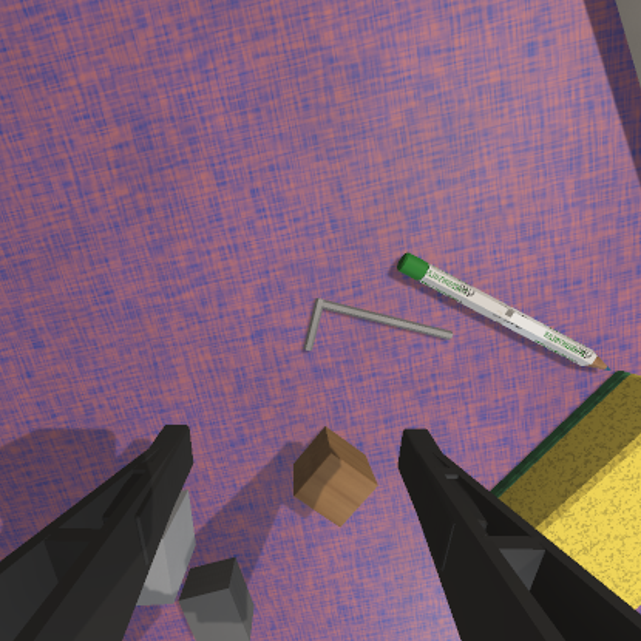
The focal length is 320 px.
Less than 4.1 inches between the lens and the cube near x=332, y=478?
no

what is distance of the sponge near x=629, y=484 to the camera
That's 6 inches.

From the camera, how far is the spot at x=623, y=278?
Around 7 inches.

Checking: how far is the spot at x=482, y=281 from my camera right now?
Approximately 7 inches.

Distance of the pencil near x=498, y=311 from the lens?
Estimated at 7 inches.

